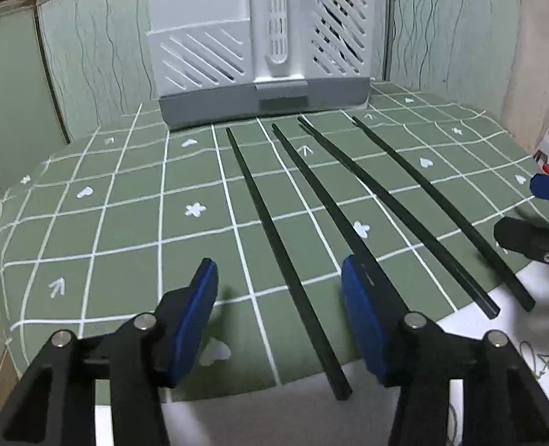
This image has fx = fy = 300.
Report the depth value at the surface at column 105, row 366.
About 62 mm
Tell me how far into the scene the green checked tablecloth located at column 126, row 222 sits, measured from the camera.
About 188 mm
How far are the grey utensil holder located at column 259, row 40 and the green checked tablecloth located at column 126, row 222 from each other?
About 211 mm
Could you estimate how far the grey utensil holder located at column 259, row 40 is from the camera?
About 251 mm
Is the surface at column 251, row 193 less than 430 mm from the camera?
Yes
depth from camera for the surface at column 69, row 21
About 472 mm
What distance is the surface at column 84, row 139 from the camera at?
About 286 mm
Need depth of the surface at column 80, row 3 from the camera.
About 444 mm
